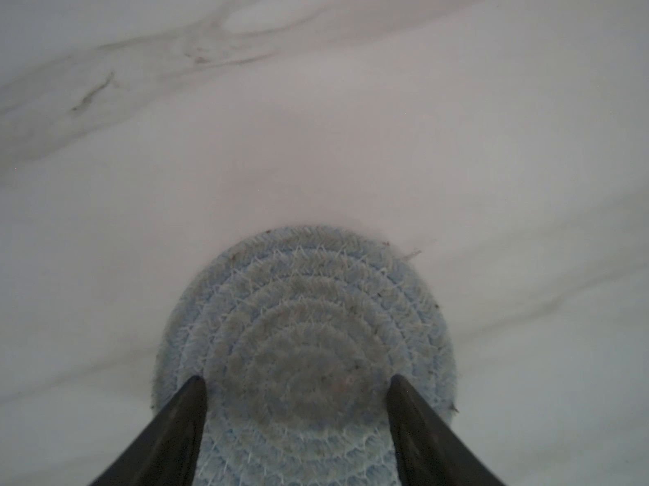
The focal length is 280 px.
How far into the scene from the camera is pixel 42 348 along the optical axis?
95 mm

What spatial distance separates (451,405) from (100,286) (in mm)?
139

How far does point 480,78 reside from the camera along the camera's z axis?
0.368ft

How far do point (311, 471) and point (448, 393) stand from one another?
58mm

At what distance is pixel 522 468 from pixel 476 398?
30 mm

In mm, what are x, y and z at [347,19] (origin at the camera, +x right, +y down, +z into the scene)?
(8, -81, 107)

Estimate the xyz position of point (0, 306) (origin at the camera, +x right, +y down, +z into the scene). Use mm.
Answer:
(-123, 23, 93)

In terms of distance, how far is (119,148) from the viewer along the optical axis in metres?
0.098

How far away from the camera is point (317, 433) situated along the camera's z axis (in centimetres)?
10.3

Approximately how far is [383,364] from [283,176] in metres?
0.076

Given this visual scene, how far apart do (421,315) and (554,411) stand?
0.199 feet

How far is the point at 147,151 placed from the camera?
3.88 inches

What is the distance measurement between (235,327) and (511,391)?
10.7 centimetres

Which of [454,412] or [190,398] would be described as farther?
[454,412]

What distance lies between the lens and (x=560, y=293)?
116 mm

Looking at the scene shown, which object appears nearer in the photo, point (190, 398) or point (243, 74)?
point (190, 398)

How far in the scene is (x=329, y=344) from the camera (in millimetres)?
104

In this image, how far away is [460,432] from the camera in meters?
0.112

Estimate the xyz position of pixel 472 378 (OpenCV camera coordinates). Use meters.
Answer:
(0.055, 0.048, 0.112)

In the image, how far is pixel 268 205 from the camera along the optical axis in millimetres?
104
